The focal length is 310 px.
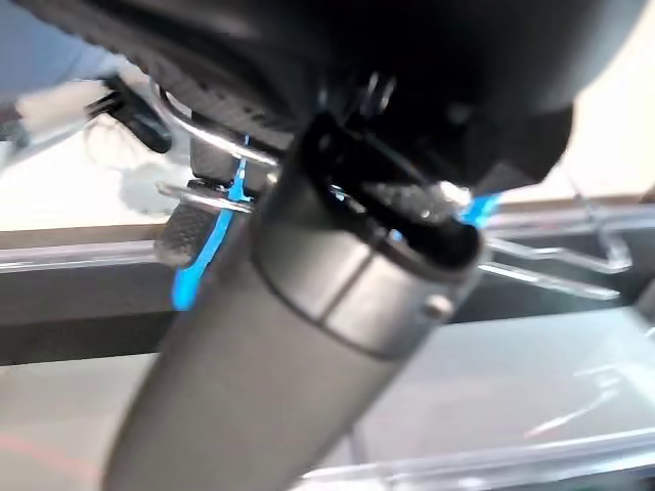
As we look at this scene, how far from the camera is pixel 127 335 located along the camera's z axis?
0.65m

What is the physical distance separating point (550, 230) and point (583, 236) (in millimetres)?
74

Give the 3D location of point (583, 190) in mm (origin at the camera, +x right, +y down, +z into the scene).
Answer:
(589, -159, 695)

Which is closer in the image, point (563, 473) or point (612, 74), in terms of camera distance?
point (563, 473)

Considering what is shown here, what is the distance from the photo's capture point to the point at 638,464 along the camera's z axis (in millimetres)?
334

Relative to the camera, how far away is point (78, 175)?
1.831ft

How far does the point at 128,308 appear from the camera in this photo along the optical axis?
606 millimetres

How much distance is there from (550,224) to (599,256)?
143 mm

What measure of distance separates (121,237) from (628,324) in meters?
1.16

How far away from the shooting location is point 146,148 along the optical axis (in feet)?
1.78

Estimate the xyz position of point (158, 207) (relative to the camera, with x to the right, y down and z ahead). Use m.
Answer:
(-0.336, -0.105, 0.611)

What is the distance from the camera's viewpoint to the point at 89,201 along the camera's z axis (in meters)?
0.59

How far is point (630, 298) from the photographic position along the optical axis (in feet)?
2.45

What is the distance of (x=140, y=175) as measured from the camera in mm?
571

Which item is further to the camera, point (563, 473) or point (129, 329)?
point (129, 329)

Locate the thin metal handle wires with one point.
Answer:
[211, 137]

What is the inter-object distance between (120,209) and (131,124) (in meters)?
0.17
